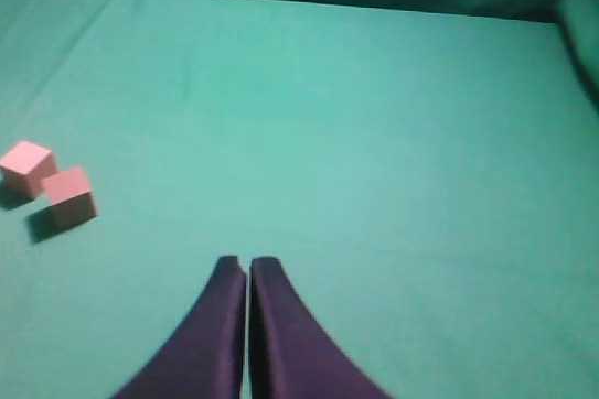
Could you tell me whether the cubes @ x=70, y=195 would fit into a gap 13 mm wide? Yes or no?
No.

